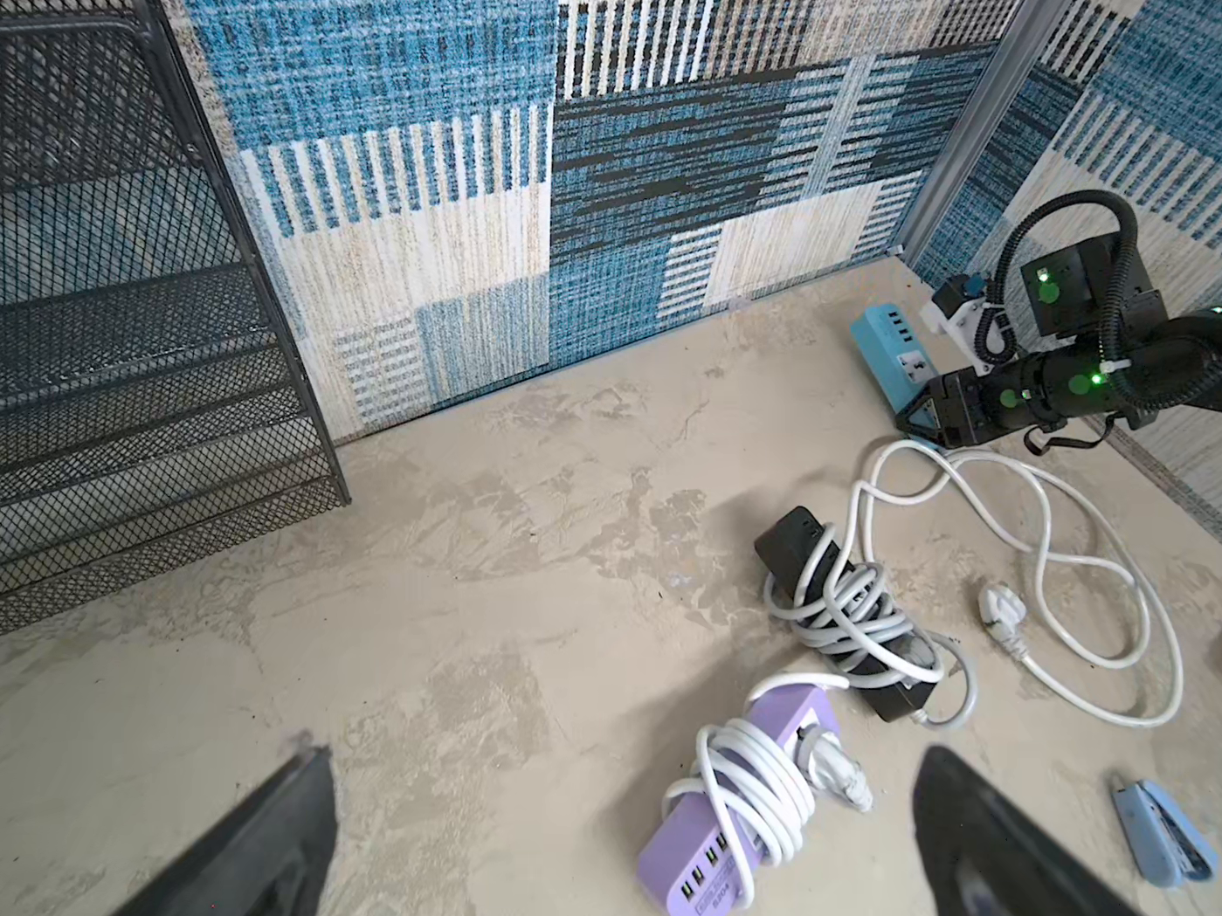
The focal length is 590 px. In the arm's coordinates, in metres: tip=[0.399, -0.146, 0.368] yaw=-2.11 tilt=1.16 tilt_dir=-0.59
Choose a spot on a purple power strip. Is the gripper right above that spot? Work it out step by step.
Purple power strip: at (689, 874)
Spot straight below the gripper: (561, 903)
Offset right in the picture ~ 0.070 m
Offset up in the picture ~ 0.010 m
Picture right, in the arm's axes = (cos(yaw), sin(yaw)) = (cos(-2.11), sin(-2.11)) = (-0.513, -0.858)
Picture up, in the arm's axes = (-sin(yaw), cos(yaw)) = (0.858, -0.513)
Move = offset right * picture right + offset up * picture up = 0.070 * (-0.513, -0.858) + 0.010 * (0.858, -0.513) = (-0.027, -0.065) m
New position = tip + move = (0.399, -0.146) + (-0.027, -0.065) = (0.372, -0.211) m
Length of the move = sqrt((-0.027)**2 + (-0.065)**2) = 0.070 m
Lined up (within 0.02 m)? 0.070 >= 0.02, so no
